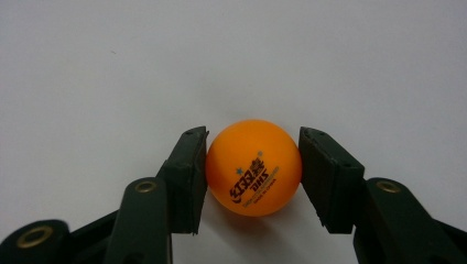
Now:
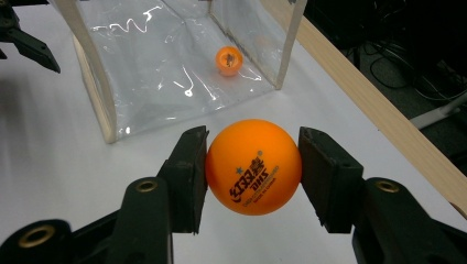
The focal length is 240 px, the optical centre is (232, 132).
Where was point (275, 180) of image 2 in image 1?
moved
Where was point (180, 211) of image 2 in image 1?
on the gripper
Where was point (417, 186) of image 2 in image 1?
out of view
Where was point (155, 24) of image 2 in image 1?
out of view
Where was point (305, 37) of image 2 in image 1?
out of view
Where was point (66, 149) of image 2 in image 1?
out of view
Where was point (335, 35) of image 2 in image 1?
out of view
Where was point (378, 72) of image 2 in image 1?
out of view
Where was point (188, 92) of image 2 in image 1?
out of view
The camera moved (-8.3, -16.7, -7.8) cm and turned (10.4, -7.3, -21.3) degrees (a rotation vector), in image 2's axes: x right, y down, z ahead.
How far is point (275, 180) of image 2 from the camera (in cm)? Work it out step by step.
Match in image 1: it moved, so can't triangulate
Estimated depth ≈ 8.4 cm
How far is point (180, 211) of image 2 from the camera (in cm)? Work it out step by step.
Match in image 1: it moves with the camera, so can't triangulate
Estimated depth ≈ 7.5 cm
